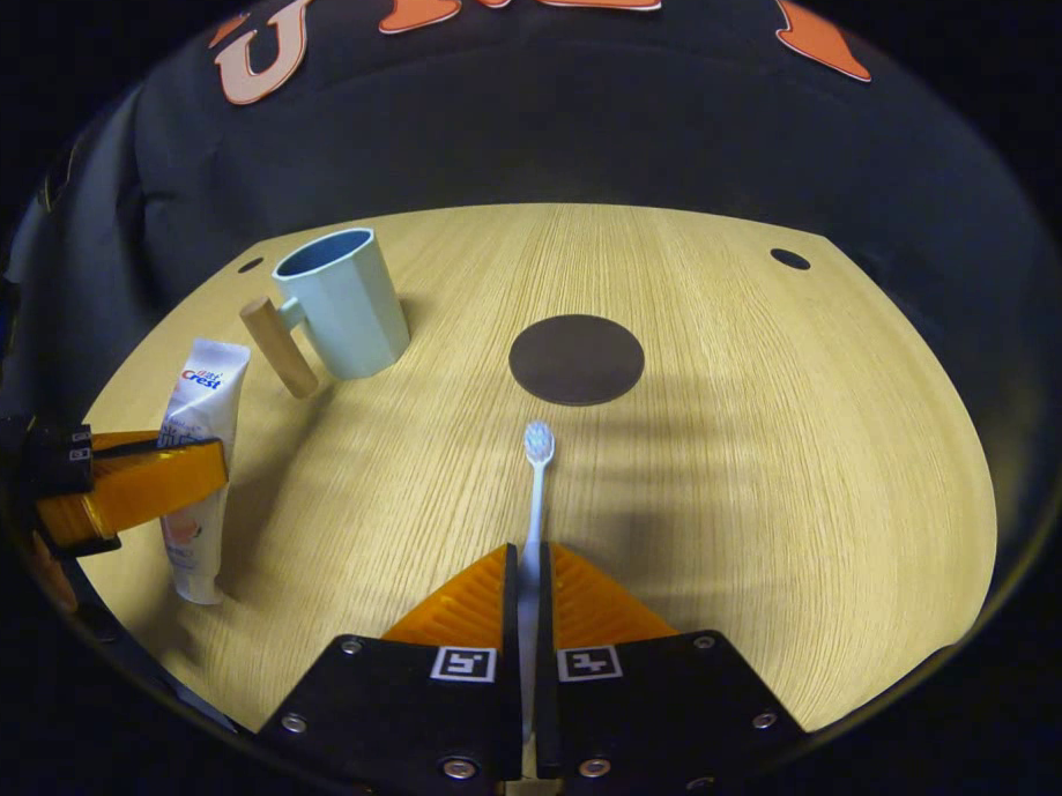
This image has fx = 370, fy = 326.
Prompt: Tell me the width of the coaster in the real world.
A) 2in
B) 7in
C) 4in
D) 15in
Response: C

Prompt: Not the pixel distance, the real one: how far is the desk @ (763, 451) from the toothbrush @ (535, 484)?
A) 5in
B) 22in
C) 11in
D) 43in
Response: A

Prompt: Report the depth value at the toothbrush.
A) 14in
B) 7in
Response: B

